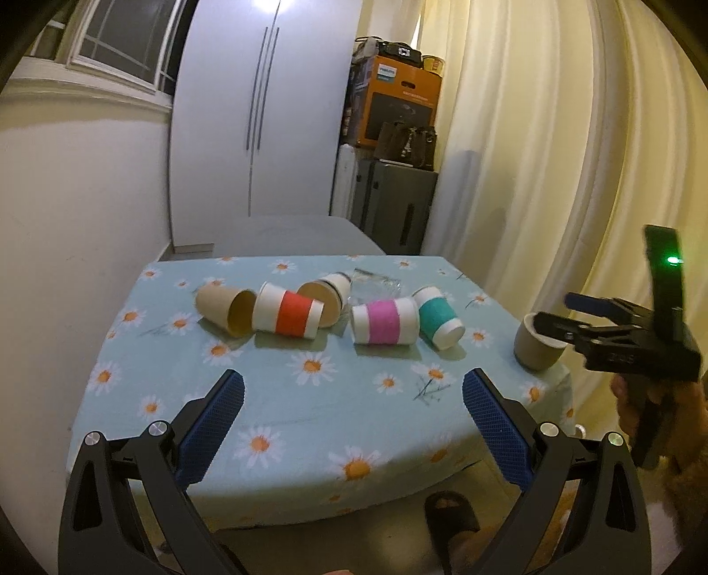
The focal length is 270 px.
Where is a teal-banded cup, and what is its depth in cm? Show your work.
Position in the image: (441, 324)
Opposite edges: (416, 291), (454, 344)
Span in the image = √((454 - 416)² + (344 - 291)²) = 65 px
True span ≈ 10.6 cm
Distance = focal length · true span / span in the image = 270 · 10.6 / 65 = 44.0 cm
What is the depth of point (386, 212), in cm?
126.0
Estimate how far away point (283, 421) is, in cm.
27.1
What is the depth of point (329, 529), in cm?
45.1
